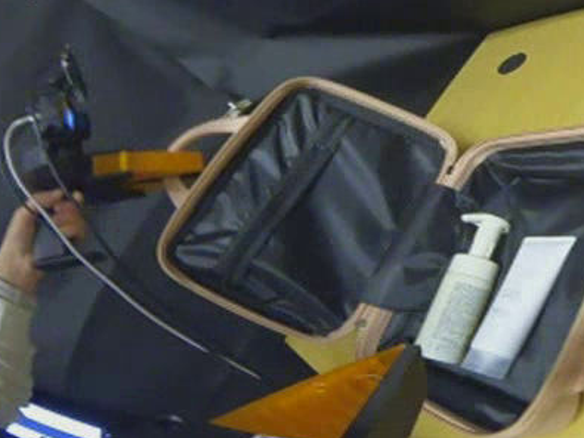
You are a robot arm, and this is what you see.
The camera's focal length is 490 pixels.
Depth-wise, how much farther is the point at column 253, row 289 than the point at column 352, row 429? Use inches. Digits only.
16.3
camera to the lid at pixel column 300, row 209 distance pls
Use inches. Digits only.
20.7
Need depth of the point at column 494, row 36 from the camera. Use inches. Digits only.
26.4
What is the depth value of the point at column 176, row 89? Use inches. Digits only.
39.1
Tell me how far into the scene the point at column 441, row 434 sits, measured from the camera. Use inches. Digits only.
15.2
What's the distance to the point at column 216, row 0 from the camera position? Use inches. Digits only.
29.2
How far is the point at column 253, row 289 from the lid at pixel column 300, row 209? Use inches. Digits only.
4.4
